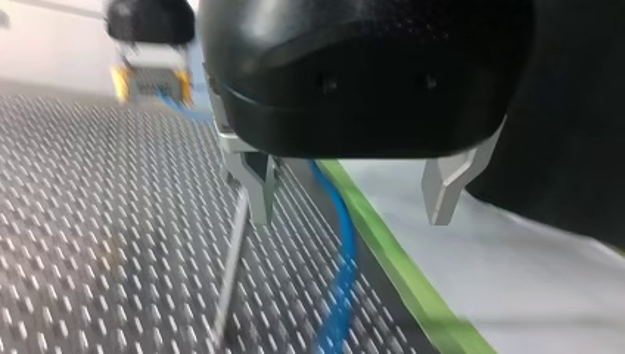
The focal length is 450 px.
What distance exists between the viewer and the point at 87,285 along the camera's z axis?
11.55 inches

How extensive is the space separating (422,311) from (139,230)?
23.8cm

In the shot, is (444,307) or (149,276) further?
(444,307)

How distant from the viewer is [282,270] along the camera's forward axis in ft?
1.192

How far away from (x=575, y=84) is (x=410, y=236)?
34.2 cm

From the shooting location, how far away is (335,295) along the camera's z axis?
35.2cm

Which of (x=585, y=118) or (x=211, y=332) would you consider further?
(x=585, y=118)

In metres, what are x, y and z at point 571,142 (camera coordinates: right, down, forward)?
(0.358, -0.069, 0.635)

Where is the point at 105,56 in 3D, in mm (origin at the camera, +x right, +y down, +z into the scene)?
(-472, -299, 1001)

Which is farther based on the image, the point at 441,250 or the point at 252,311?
the point at 441,250

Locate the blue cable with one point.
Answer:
(348, 244)

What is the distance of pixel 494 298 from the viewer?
41.5 cm

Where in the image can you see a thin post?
(229, 272)

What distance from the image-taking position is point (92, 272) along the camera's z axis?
12.04 inches

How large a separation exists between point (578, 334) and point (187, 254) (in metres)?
0.344

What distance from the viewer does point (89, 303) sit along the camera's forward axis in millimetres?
281

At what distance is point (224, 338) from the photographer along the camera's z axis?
28.3 centimetres

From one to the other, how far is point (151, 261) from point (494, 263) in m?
0.351

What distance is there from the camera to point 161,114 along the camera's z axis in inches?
24.32
